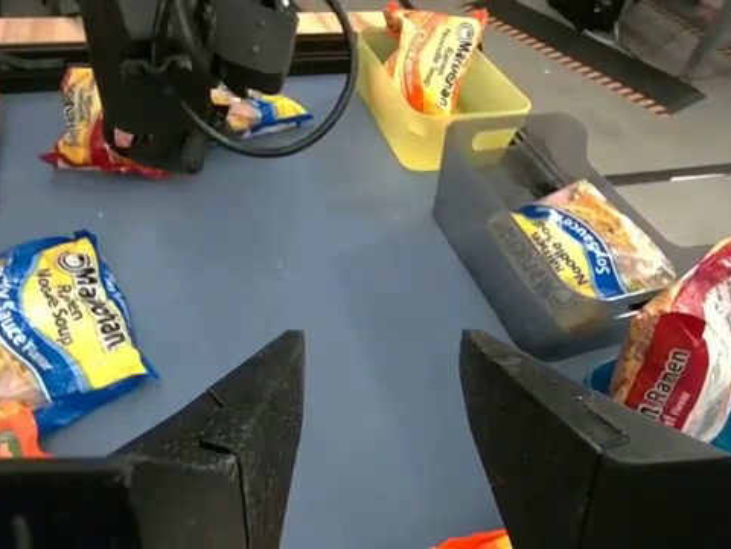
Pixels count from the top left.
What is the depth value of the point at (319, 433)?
The camera is 295 mm from the point at (319, 433).
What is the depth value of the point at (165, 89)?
The camera is 254 mm from the point at (165, 89).
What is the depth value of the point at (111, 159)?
The camera is 408 mm from the point at (111, 159).
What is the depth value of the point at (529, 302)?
The camera is 343 mm from the point at (529, 302).
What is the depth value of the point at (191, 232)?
The camera is 391 mm from the point at (191, 232).
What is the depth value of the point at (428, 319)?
The camera is 366 mm from the point at (428, 319).
